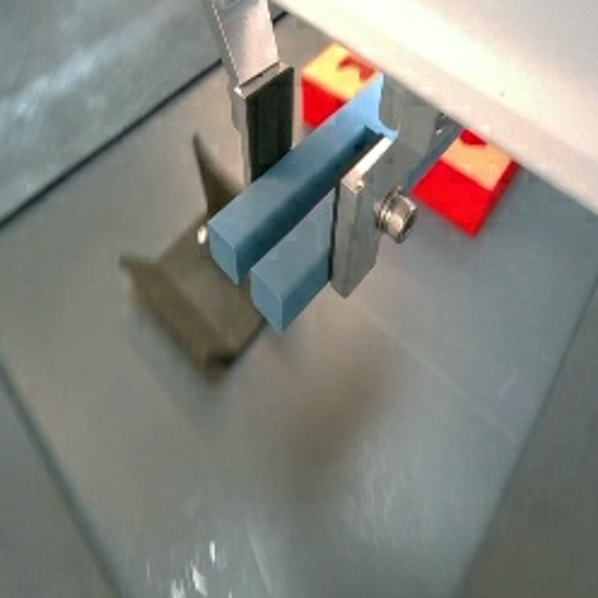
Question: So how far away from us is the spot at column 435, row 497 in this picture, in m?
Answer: Somewhere near 0.272 m.

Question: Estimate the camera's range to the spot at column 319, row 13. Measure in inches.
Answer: The camera is 3.3 in from the spot at column 319, row 13.

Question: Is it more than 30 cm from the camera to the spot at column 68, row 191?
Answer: Yes.

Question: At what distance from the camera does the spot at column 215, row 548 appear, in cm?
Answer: Close to 26.1 cm.

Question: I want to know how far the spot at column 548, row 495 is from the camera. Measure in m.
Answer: Roughly 0.244 m from the viewpoint.

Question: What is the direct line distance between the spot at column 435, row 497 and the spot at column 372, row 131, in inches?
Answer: I'd say 8.2 in.

